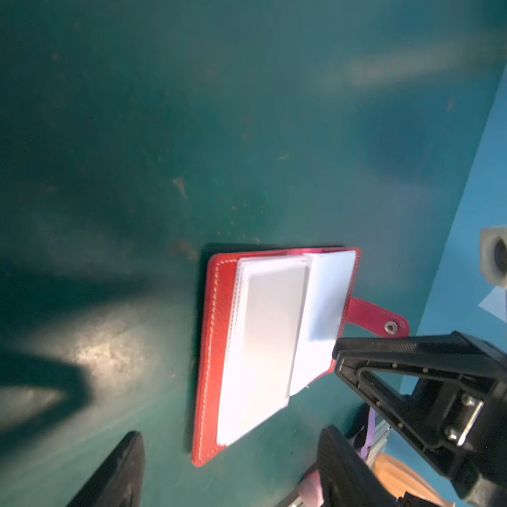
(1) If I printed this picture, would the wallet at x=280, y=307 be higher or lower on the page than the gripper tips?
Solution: Higher.
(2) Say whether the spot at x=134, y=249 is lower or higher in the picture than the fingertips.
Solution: Higher.
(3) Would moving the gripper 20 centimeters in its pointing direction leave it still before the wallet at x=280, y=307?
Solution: No.
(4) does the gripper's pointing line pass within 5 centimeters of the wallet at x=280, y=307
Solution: Yes.
